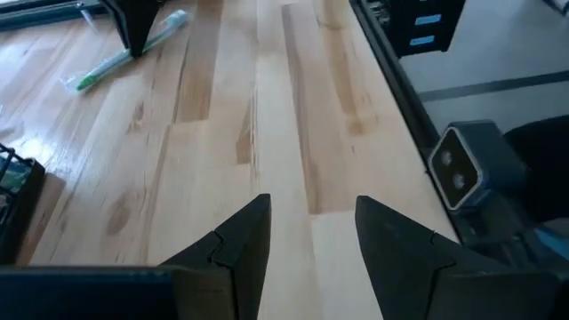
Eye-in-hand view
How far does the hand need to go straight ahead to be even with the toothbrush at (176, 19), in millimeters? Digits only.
377
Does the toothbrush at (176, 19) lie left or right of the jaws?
left
